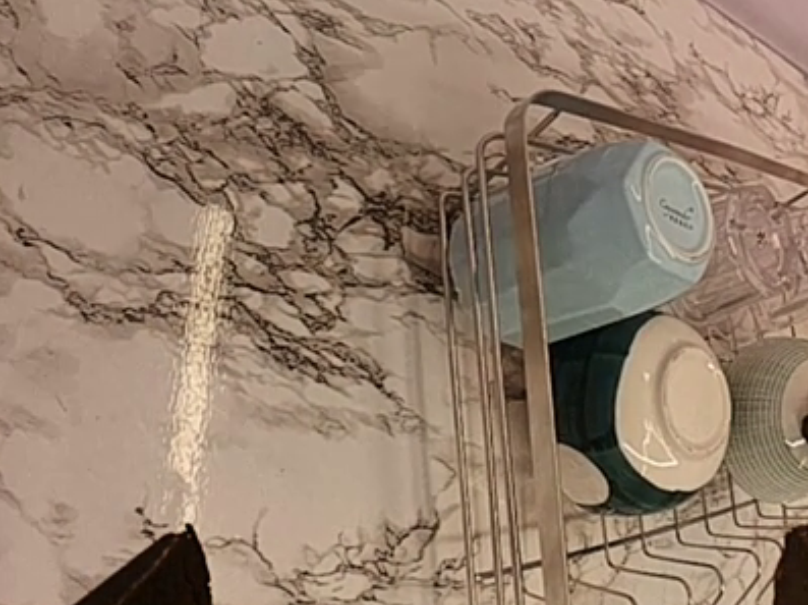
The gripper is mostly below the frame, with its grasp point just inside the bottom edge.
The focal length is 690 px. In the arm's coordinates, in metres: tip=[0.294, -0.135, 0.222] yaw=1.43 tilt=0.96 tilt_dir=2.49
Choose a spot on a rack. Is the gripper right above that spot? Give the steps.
Rack: at (554, 603)
Where the gripper would land: (199, 501)
Gap right in the image ≈ 0.112 m
Gap up in the image ≈ -0.035 m
Image right, in the arm's axes = (cos(yaw), sin(yaw)) = (cos(1.43), sin(1.43)) = (0.140, 0.990)
Image up, in the arm's axes = (-sin(yaw), cos(yaw)) = (-0.990, 0.140)
Move = gap right × image right + gap up × image up = 0.112 × (0.140, 0.990) + (-0.035) × (-0.990, 0.140) = (0.050, 0.106) m
New position = tip + move = (0.294, -0.135) + (0.050, 0.106) = (0.344, -0.029) m
Distance to move = √(0.050² + 0.106²) = 0.117 m
Lined up (within 0.02 m)? 0.117 ≥ 0.02, so no
